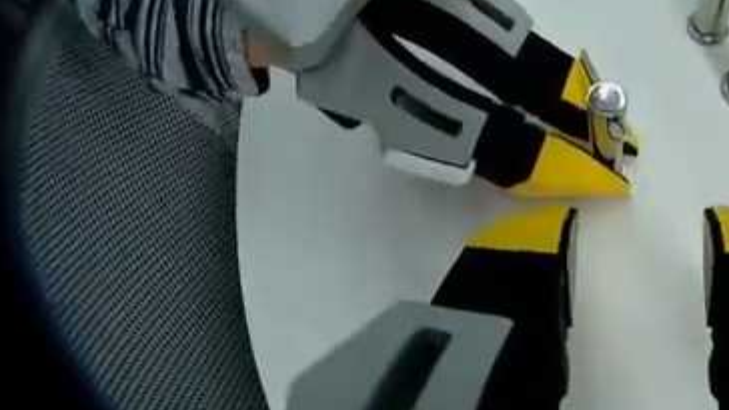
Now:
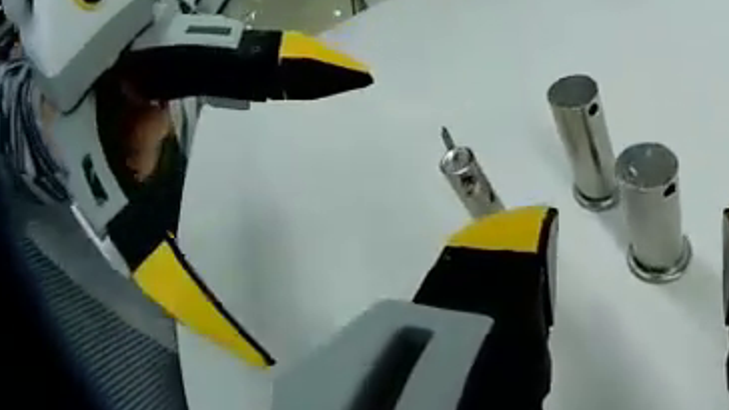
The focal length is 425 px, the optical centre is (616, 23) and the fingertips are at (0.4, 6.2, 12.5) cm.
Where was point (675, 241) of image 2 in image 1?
out of view
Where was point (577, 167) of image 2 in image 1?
[702, 4]
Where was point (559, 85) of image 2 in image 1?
out of view
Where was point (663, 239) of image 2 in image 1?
out of view
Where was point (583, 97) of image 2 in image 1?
out of view
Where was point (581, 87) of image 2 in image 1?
out of view
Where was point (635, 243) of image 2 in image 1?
out of view
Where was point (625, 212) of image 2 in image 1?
out of view
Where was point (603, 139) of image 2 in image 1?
out of view
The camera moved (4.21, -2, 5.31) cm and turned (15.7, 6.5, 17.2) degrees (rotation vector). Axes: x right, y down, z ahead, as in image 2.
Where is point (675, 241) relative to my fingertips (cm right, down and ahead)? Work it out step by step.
In image 1: out of view, so can't triangulate
Depth ≈ 13.8 cm
Right of the camera ≈ 2.1 cm
Down from the camera ≈ 7.9 cm
Offset = (right, down, depth) − fingertips = (2.1, 7.9, 13.8) − (0.4, 6.2, 12.5) = (1.7, 1.7, 1.3) cm
Would closing now pinch that exact spot? maybe
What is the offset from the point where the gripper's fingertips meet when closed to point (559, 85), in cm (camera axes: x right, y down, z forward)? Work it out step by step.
In image 1: out of view, so can't triangulate
Depth ≈ 16.0 cm
Right of the camera = (x − centre x) × depth ÷ focal length = (559 − 616) × 16.0 ÷ 425 = -2.1 cm
Down from the camera = (y − centre y) × depth ÷ focal length = (85 − 23) × 16.0 ÷ 425 = 2.3 cm
Offset = (right, down, depth) − fingertips = (-2.1, 2.3, 16.0) − (0.4, 6.2, 12.5) = (-2.5, -3.9, 3.5) cm
Would closing now pinch that exact spot? no
